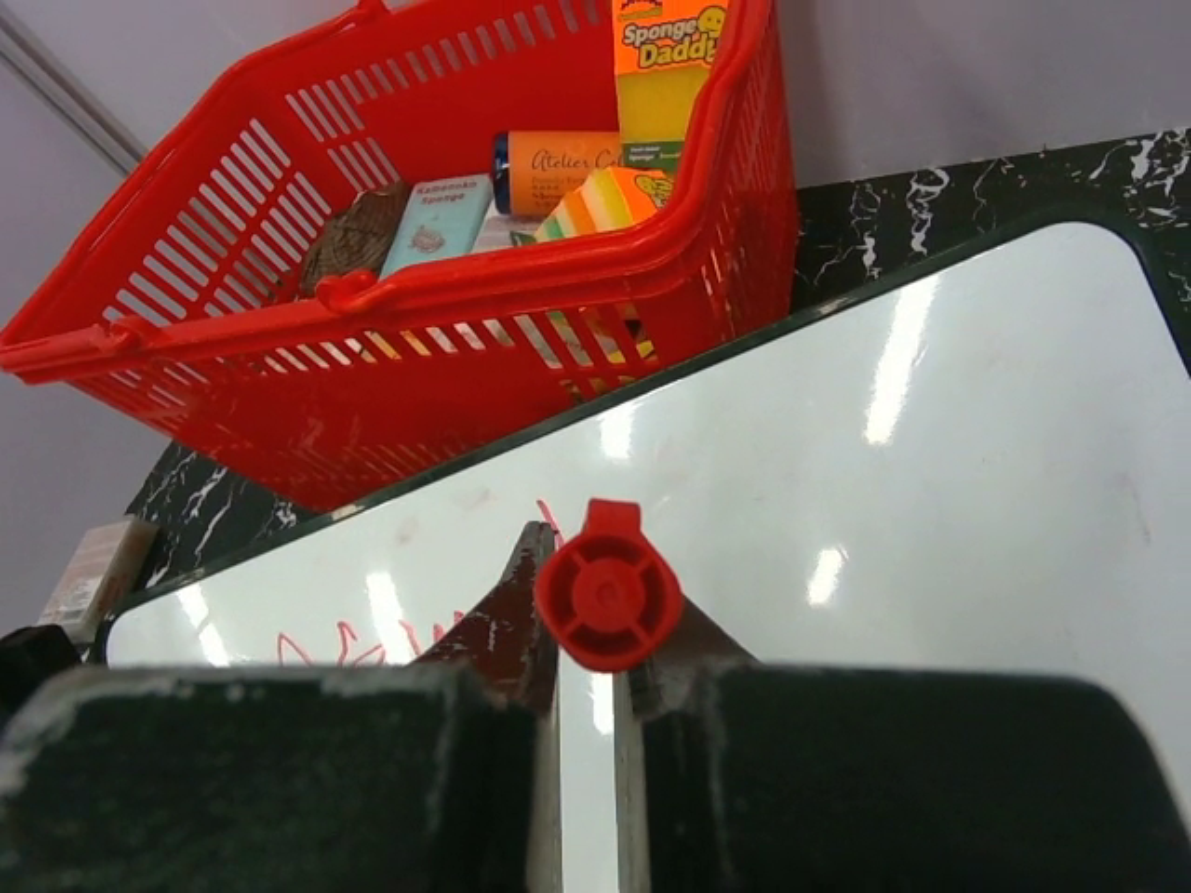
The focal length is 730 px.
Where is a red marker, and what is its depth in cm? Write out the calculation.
Pixel: (607, 585)
Opposite edges: (558, 640), (652, 546)
Apparent size = sqrt((652 - 558)^2 + (640 - 546)^2) = 133 px
Physical size: about 1.4 cm
Depth = focal length * physical size / apparent size = 730 * 1.4 / 133 = 7.7 cm
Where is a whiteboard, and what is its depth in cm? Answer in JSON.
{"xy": [912, 466], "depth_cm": 22.2}
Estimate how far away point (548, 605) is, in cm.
7.8
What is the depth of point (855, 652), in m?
0.217
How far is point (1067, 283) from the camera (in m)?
0.219
